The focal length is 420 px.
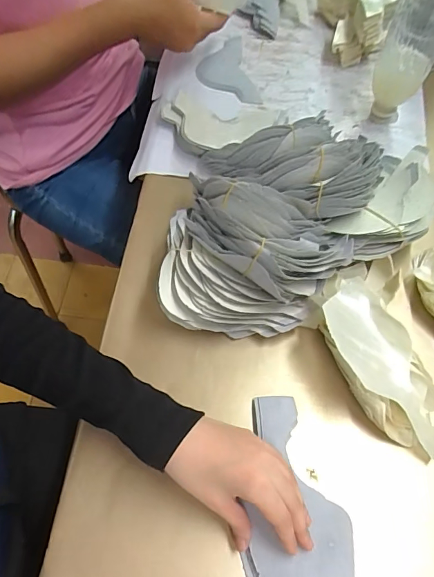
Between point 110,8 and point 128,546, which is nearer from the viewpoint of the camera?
point 128,546

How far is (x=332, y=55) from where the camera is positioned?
65.4cm

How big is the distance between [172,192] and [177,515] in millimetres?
380

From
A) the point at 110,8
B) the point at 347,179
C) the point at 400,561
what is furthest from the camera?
the point at 110,8

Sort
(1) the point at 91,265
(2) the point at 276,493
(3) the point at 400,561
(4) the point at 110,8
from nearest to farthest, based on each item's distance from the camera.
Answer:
(2) the point at 276,493 < (3) the point at 400,561 < (4) the point at 110,8 < (1) the point at 91,265

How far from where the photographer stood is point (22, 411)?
19.01 inches

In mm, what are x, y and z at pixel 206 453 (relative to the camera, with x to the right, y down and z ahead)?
(-9, 127, 294)

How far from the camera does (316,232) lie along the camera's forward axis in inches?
17.83

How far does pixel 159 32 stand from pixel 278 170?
0.849 feet

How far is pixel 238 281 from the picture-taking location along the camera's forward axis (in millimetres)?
428

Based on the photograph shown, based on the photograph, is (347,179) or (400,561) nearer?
(400,561)

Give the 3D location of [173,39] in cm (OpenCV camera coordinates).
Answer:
(-5.9, -30.2, 60.4)

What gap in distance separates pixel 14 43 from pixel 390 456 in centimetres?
65.1

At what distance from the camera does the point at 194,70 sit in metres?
0.653

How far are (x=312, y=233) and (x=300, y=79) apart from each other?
29.5 cm

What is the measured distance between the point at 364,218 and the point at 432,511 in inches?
11.73

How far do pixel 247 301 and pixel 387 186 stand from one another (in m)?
0.215

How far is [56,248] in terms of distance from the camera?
126.9 centimetres

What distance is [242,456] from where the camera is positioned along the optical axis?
0.964 ft

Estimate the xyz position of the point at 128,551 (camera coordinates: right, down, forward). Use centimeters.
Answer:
(-7.6, 22.5, 31.3)

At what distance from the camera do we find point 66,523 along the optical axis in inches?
12.80

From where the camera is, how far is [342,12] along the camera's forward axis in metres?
0.666

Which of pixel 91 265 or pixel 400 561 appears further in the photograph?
pixel 91 265
